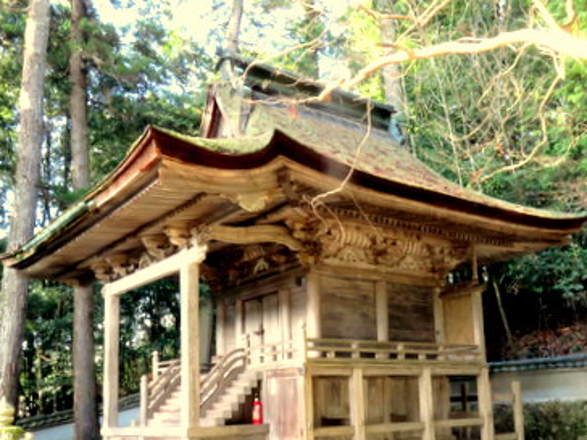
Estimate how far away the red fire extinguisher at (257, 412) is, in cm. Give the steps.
Edge pixels: (257, 396), (256, 425)
Physical span ≈ 40.1 cm
Span in pixels = √((257 − 256)² + (425 − 396)²) = 29 px
Focal length ≈ 600 px
Distance = focal length × physical span ÷ span in pixels = 600 × 40.1 ÷ 29 = 829.7 cm
